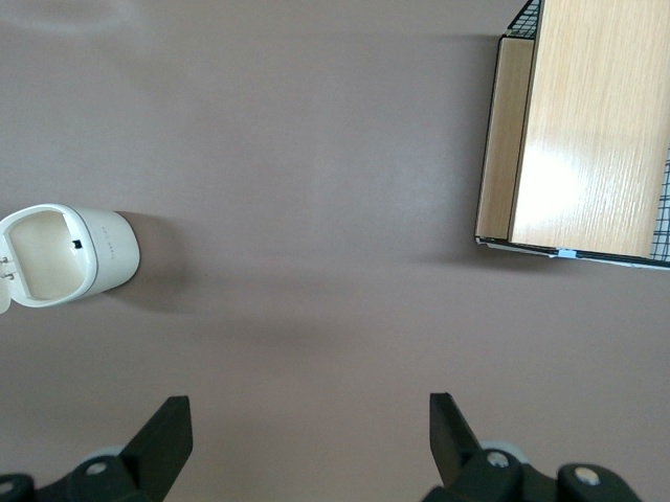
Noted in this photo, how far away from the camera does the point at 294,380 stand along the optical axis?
0.65 meters

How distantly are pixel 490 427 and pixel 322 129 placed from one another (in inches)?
21.07

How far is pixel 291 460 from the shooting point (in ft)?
2.17

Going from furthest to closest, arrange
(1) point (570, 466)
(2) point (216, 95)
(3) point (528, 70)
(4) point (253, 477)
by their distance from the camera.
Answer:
(4) point (253, 477) > (2) point (216, 95) > (3) point (528, 70) > (1) point (570, 466)

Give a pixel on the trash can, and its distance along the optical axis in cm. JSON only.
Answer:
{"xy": [65, 254], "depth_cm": 58.4}

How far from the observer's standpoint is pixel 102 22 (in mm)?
620

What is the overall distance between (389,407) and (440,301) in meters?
0.19

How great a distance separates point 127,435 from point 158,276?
0.920 feet

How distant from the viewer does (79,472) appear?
9.3cm

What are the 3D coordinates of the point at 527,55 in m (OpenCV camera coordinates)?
(0.262, -0.274, 0.558)

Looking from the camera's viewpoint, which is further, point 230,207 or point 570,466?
point 230,207

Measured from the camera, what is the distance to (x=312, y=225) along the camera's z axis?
626 millimetres

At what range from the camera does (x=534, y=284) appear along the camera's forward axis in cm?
61.2

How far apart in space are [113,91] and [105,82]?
0.02 meters

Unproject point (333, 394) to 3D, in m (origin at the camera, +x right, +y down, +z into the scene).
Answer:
(-0.010, 0.230, 0.647)

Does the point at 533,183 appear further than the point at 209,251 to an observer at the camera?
No

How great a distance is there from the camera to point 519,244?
0.46 meters

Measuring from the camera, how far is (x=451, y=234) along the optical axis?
2.014ft
